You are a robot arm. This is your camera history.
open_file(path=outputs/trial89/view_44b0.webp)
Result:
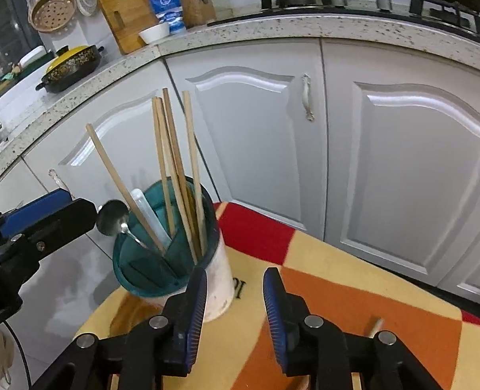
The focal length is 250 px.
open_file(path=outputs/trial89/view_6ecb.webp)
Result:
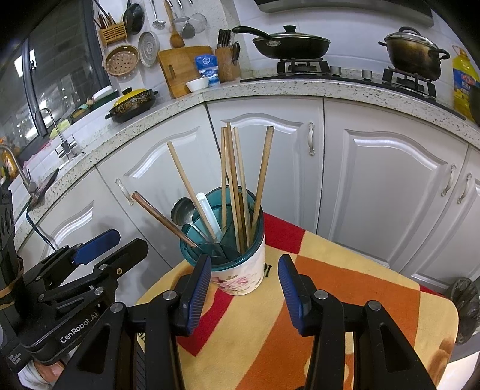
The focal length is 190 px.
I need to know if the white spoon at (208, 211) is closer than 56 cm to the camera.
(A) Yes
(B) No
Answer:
A
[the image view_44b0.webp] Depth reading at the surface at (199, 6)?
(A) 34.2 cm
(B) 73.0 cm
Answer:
B
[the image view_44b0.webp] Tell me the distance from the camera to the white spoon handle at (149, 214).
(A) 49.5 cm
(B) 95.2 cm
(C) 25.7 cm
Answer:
C
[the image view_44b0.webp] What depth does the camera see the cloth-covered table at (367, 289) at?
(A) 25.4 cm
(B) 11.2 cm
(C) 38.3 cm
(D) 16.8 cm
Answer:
A
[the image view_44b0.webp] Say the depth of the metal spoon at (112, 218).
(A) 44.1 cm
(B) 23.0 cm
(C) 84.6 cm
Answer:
B
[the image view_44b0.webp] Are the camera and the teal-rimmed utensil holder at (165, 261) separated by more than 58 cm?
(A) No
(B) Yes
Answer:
A
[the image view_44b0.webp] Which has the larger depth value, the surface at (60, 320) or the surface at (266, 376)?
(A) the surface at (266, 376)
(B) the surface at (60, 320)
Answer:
B
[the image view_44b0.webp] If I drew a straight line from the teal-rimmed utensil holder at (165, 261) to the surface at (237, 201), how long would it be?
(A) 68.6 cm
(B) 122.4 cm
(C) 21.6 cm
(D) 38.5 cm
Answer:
A
